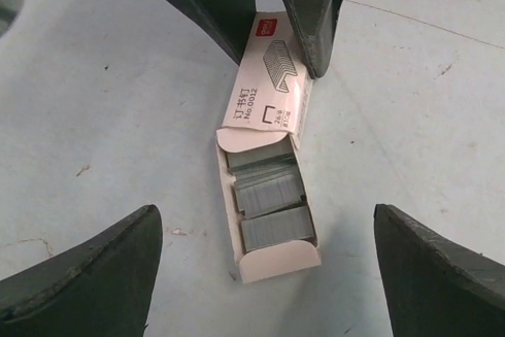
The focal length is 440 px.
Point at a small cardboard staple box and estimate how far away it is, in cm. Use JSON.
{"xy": [265, 114], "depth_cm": 17.1}
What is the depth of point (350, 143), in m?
0.183
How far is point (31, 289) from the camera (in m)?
0.081
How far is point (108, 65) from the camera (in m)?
0.217
